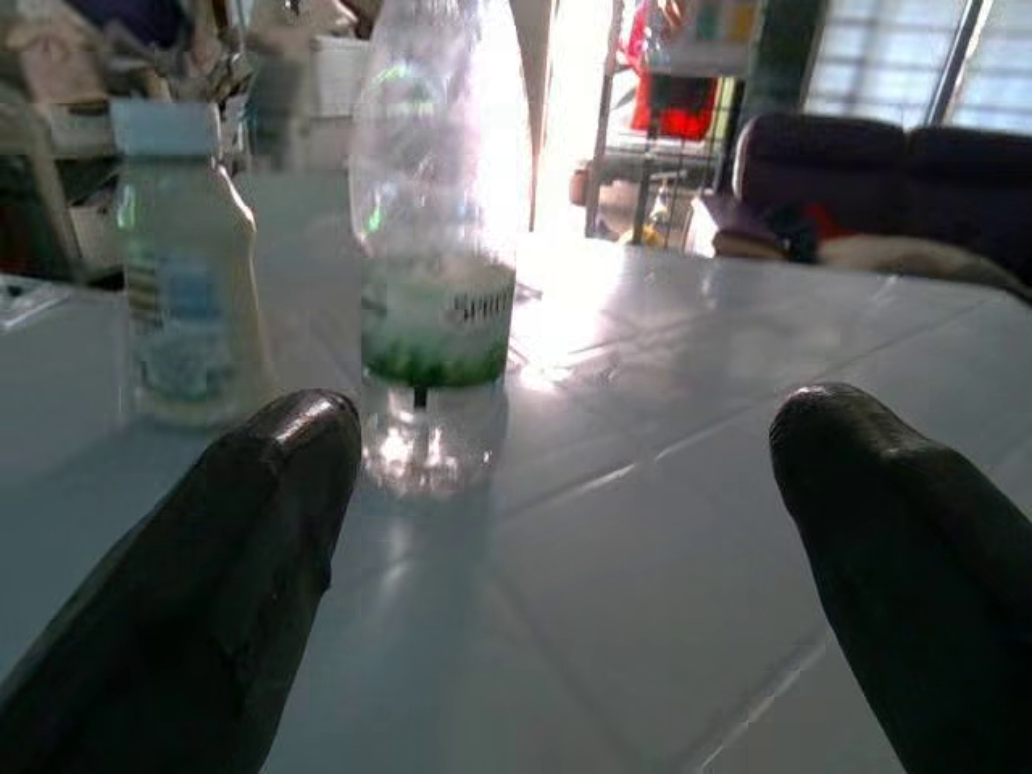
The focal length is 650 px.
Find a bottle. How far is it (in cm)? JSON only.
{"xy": [184, 226], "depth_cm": 25.8}
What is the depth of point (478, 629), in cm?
19.8
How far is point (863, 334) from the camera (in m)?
0.493
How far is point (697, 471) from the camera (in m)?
0.290
